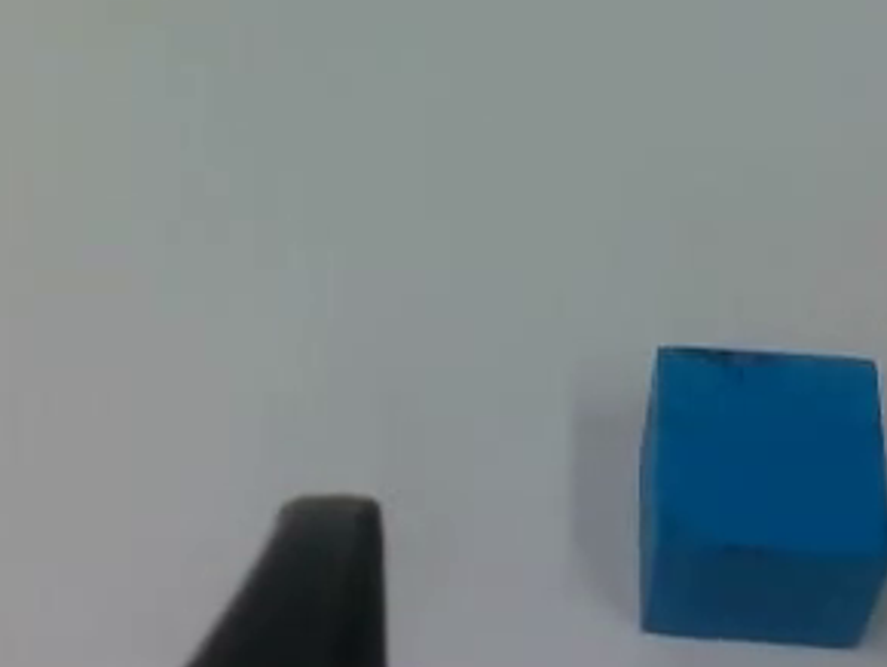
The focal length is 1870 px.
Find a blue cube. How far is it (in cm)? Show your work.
Pixel: (769, 530)
Edge pixels: (763, 641), (772, 354)
Apparent size = √((772 − 763)² + (641 − 354)²) = 287 px
Real size ≈ 6.5 cm
Distance from the camera = focal length × real size ÷ apparent size = 1870 × 6.5 ÷ 287 = 42.4 cm
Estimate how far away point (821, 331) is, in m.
0.487
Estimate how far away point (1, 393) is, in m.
0.477
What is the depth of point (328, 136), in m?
0.531
